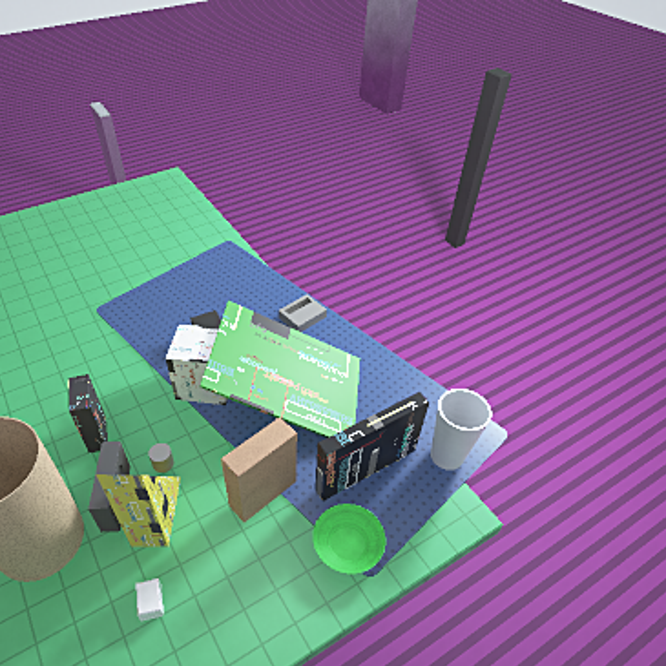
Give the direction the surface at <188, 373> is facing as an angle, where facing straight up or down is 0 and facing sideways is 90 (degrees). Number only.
90

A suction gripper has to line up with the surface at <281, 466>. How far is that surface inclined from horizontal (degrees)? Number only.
90

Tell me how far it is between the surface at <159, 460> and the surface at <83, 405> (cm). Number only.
12.6

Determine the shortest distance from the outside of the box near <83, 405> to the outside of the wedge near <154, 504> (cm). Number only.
7.8

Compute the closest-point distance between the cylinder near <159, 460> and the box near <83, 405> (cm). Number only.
7.2

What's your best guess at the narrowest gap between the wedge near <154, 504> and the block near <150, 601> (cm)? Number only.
4.8

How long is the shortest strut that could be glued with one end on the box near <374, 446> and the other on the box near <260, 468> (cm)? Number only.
2.8

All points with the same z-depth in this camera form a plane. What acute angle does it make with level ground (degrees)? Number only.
45

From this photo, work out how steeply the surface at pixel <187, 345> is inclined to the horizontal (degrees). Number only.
0

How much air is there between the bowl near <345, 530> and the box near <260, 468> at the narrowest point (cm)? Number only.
6.5

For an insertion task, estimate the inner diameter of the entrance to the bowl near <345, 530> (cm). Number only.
8.9

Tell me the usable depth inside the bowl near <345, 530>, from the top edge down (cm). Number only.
1.9

